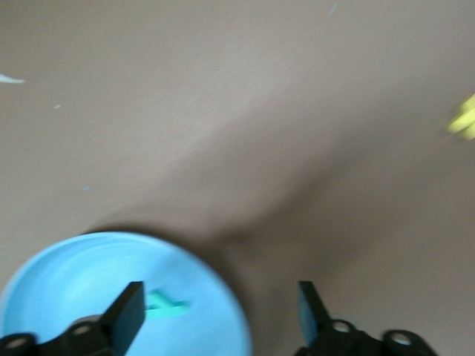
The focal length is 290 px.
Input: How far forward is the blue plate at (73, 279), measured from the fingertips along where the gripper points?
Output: 66 millimetres in the pointing direction.
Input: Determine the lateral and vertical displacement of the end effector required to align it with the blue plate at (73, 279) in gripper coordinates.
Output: Move the gripper 125 millimetres to the left and 24 millimetres down.
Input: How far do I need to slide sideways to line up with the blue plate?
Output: About 125 millimetres to the left, I think.
